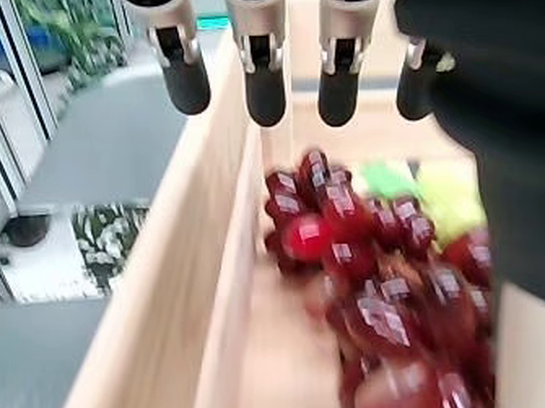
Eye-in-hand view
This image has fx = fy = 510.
From the lens, the surface at (376,387) is about 16.7 cm away.
The distance between the camera and the surface at (179,282) comes out to 16.4 cm.
Depth comparison of the surface at (106,364) and the surface at (534,275): the farther is the surface at (106,364).
Measured point to point, the surface at (524,342) and the surface at (376,387) are 10.8 cm apart.
The surface at (137,374) is at a depth of 12.9 cm.
The distance between the lens and the surface at (464,80) is 6.3 cm.
